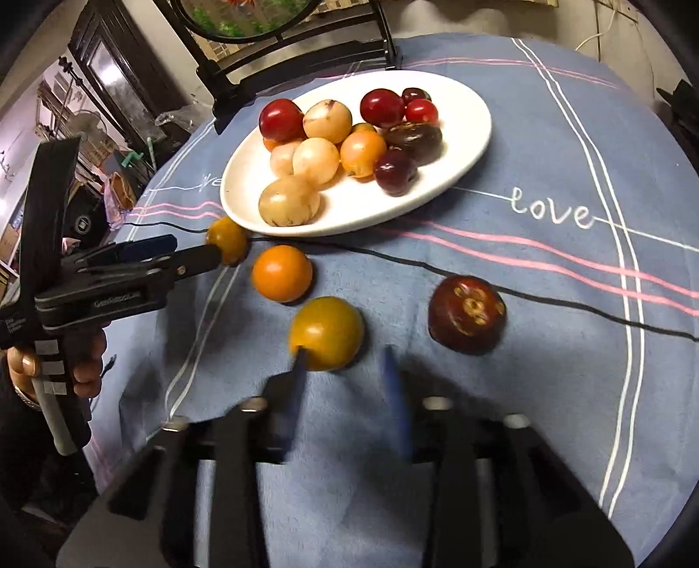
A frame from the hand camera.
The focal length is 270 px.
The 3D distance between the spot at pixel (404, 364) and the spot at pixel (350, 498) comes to 81 mm.
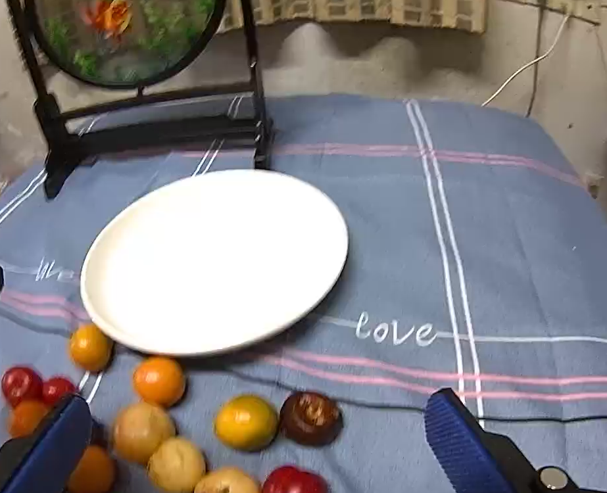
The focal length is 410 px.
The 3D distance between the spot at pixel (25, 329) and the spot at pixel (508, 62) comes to 1248 mm.
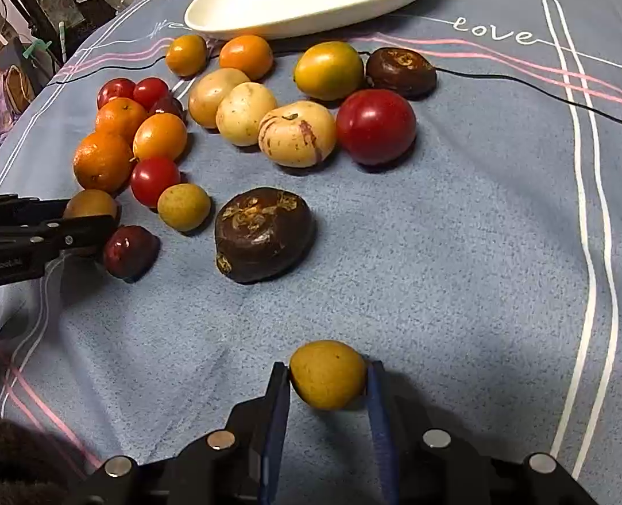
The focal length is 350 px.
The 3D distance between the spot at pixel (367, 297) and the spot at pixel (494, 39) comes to 217 mm.
